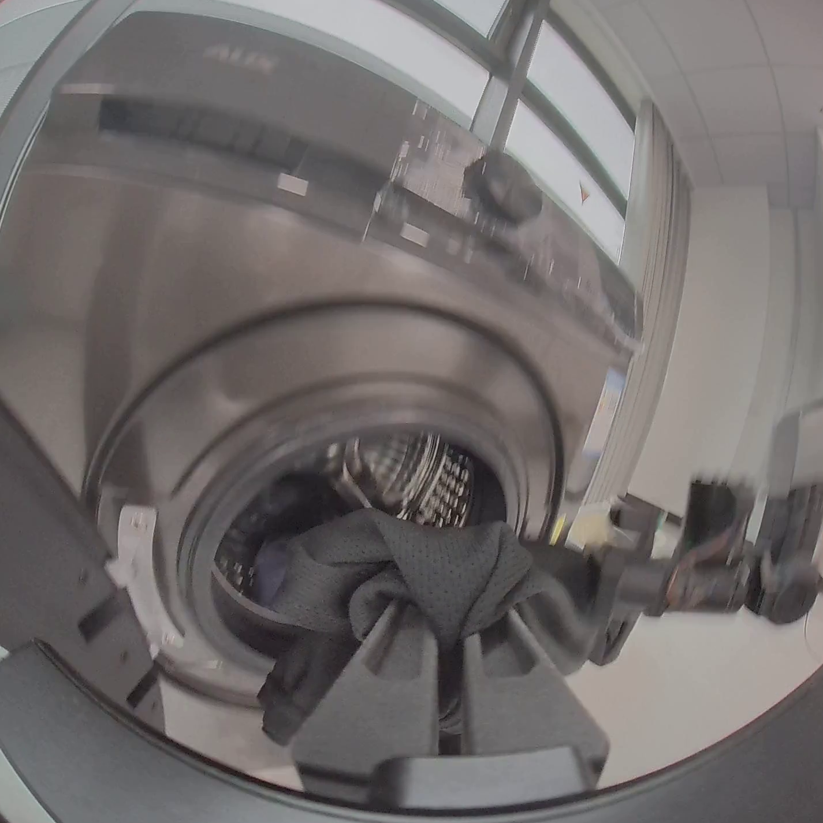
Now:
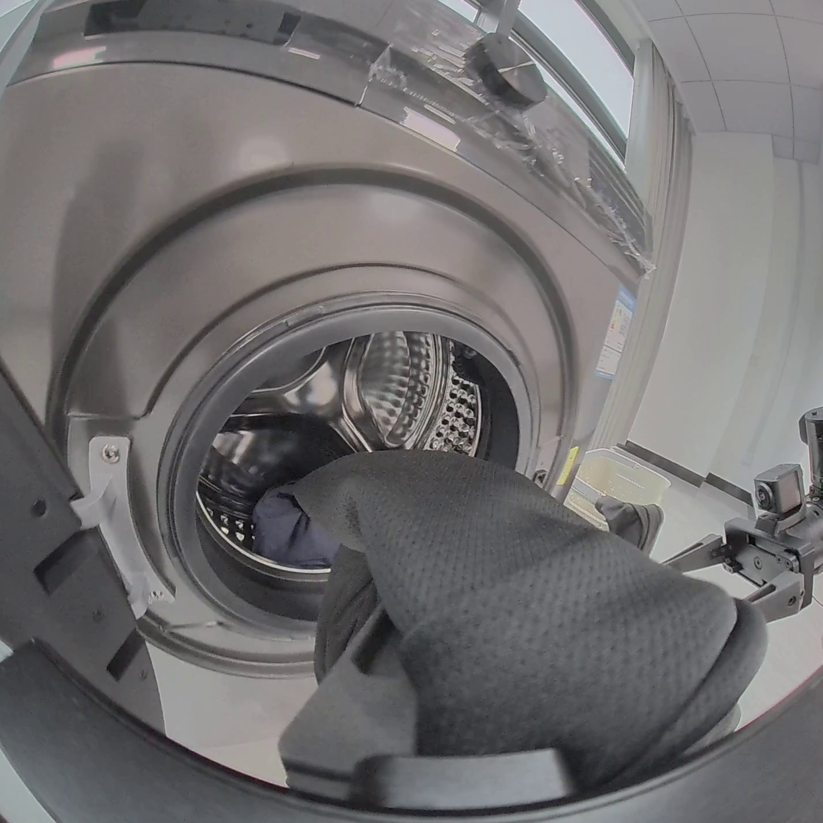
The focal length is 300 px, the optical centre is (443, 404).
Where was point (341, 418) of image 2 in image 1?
[341, 475]
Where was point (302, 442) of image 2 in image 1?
[303, 495]
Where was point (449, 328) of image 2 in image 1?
[440, 429]
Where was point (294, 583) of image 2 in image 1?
[285, 631]
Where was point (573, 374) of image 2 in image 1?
[560, 456]
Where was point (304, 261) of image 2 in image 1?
[315, 377]
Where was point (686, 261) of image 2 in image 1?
[687, 314]
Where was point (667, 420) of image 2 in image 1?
[668, 472]
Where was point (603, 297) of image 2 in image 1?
[591, 383]
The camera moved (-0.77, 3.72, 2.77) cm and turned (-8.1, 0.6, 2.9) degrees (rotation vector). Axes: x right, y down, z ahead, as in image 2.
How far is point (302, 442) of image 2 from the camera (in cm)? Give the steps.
Match in image 1: (303, 495)
Lens distortion: too large to triangulate
Depth by eye ≈ 45.2 cm
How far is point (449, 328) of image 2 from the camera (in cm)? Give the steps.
Match in image 1: (440, 429)
Lens distortion: small
With the camera's turn undone = (440, 429) rotated by (8.1, -0.6, -2.9) degrees = (437, 387)
Shift in y = 387 − 328 = 59 px
Pixels from centre = 387 − 404 = -17 px
Depth = (focal length × move down − pixels from centre × move ahead) ÷ shift = (300 × 3.72 − (-17) × 2.77) ÷ 59 = (1116 − (-47.09)) ÷ 59 = 1163.09 ÷ 59 = 19.7 cm
